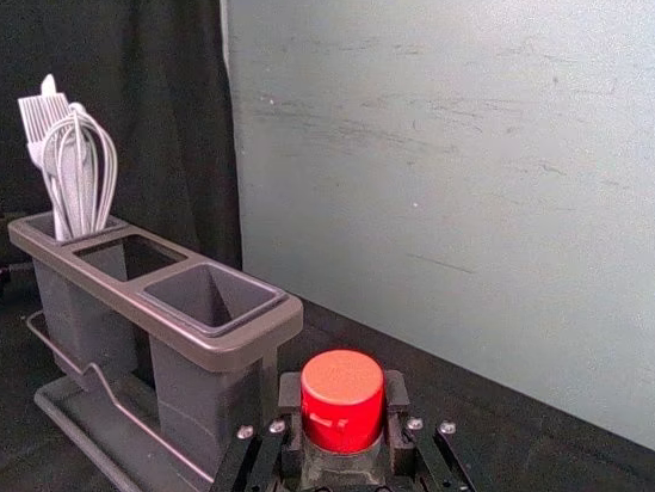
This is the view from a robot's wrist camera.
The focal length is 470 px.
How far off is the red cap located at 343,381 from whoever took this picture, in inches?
6 inches or so.
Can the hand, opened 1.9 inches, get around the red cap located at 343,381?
yes
